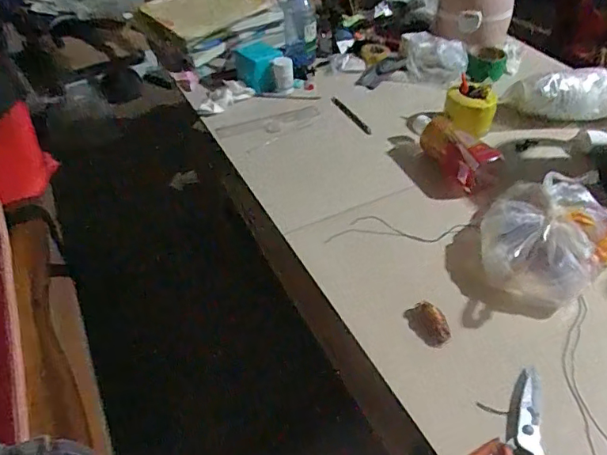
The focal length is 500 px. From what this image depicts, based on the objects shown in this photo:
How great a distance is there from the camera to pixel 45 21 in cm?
156.9

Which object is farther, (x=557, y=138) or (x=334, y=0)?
(x=334, y=0)

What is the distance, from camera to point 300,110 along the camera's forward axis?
977 mm

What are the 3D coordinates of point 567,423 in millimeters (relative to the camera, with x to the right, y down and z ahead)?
(275, 205, 509)

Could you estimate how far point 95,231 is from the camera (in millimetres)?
1159

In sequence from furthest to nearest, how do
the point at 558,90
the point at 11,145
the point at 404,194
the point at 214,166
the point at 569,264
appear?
the point at 214,166
the point at 11,145
the point at 558,90
the point at 404,194
the point at 569,264

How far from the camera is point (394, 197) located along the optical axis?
0.788 metres

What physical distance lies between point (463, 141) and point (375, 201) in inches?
6.80

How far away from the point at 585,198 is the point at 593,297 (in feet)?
0.429

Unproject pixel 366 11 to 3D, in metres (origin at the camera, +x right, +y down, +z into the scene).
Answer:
(0.153, -0.526, 1.231)

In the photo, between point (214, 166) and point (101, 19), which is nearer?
point (214, 166)

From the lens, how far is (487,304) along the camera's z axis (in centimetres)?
63.4

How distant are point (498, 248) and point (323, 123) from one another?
444mm

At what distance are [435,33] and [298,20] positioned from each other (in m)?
0.303

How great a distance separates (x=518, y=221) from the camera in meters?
0.650

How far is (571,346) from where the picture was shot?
57.6 centimetres

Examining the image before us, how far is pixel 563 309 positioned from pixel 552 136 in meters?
0.421

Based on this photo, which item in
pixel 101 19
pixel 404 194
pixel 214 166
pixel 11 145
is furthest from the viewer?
pixel 101 19

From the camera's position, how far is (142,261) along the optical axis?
1081mm

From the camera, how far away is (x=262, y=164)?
882mm

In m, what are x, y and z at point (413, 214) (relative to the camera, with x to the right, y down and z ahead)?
(0.166, -0.019, 0.751)

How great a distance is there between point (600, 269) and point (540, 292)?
9.3 centimetres

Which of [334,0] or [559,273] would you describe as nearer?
[559,273]
